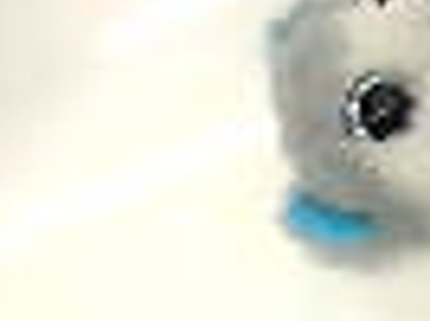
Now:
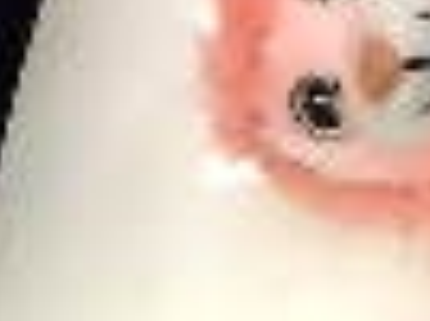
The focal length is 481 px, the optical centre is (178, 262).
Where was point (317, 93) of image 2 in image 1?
out of view
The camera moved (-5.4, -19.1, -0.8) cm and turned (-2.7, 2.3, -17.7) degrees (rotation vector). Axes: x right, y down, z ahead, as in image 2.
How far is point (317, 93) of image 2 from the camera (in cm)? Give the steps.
In image 1: out of view, so can't triangulate
Depth by eye ≈ 12.2 cm
